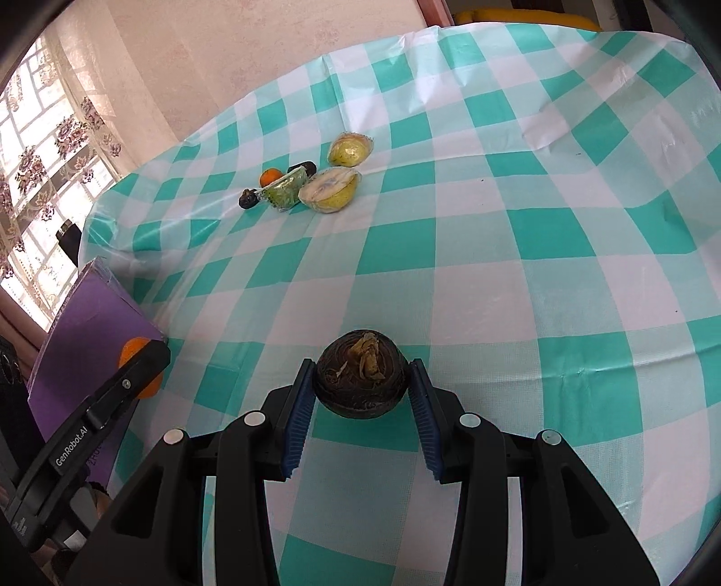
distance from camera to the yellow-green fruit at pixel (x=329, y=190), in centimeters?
About 24.9 cm.
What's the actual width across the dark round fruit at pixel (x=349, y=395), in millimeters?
Something like 38 mm.
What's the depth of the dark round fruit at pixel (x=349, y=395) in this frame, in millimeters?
The dark round fruit at pixel (x=349, y=395) sits about 104 mm away.
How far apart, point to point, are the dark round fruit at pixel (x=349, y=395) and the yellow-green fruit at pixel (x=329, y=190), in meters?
It comes to 0.204 m.
